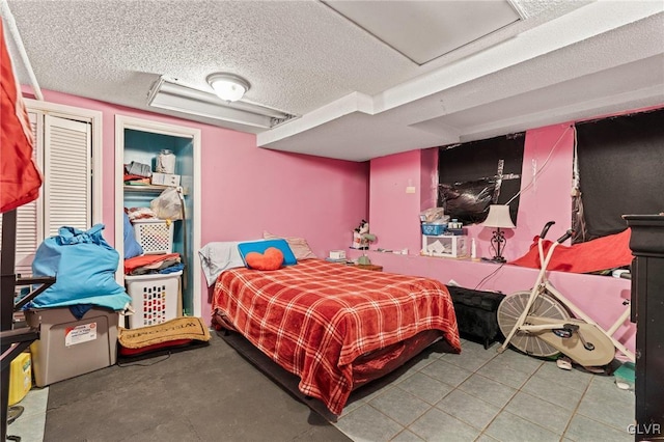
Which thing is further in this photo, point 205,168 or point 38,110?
point 205,168

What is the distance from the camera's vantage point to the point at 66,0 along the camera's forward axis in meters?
1.49

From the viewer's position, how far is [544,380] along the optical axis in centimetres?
227

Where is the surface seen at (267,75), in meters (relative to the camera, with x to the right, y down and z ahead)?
(-0.50, -1.12, 2.25)

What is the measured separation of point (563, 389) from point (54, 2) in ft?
12.9

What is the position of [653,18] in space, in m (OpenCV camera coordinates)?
(1.54, -0.97, 1.41)

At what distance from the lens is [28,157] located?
0.68 meters

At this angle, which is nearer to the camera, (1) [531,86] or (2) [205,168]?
(1) [531,86]

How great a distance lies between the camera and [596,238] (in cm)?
286

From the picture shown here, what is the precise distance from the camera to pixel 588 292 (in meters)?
2.62

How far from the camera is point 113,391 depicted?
208cm

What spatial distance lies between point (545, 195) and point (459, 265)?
118cm

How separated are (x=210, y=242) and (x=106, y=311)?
1.24 metres

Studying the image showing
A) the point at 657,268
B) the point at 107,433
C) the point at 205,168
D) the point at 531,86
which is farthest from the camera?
the point at 205,168

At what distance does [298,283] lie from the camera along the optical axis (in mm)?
2596

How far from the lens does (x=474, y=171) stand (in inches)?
147

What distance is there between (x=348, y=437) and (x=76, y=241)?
2.45 metres

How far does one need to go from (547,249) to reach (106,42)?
401cm

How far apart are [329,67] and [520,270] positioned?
272 centimetres

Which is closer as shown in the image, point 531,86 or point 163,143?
point 531,86

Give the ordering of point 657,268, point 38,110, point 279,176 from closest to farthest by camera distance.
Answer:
1. point 657,268
2. point 38,110
3. point 279,176

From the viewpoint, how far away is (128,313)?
270 cm

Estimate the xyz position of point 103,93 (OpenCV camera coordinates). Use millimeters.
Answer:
(-2030, -1128, 2607)
